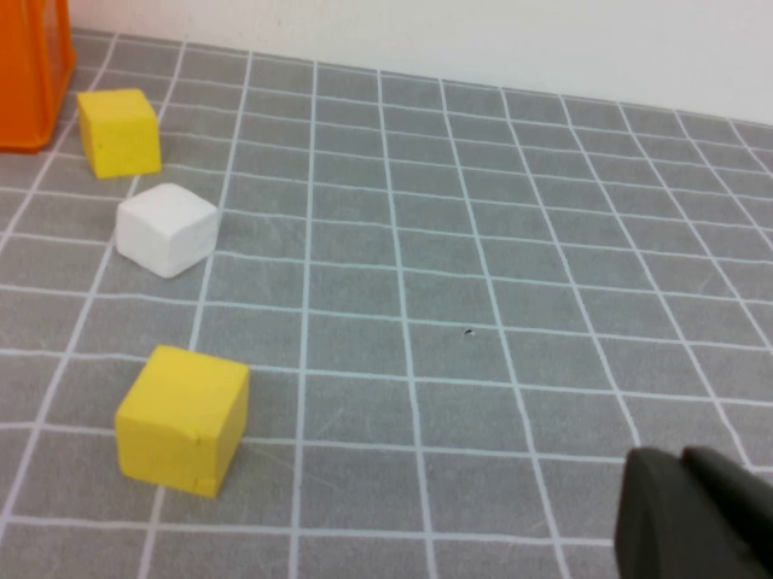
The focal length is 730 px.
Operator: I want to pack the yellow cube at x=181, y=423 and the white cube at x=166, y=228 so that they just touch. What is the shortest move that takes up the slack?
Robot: 7.9 cm
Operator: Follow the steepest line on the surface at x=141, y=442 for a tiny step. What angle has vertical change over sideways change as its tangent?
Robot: 90°
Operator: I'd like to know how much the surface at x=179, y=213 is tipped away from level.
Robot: 5°
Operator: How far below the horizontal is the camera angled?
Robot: 39°
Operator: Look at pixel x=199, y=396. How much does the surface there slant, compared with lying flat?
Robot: 1°
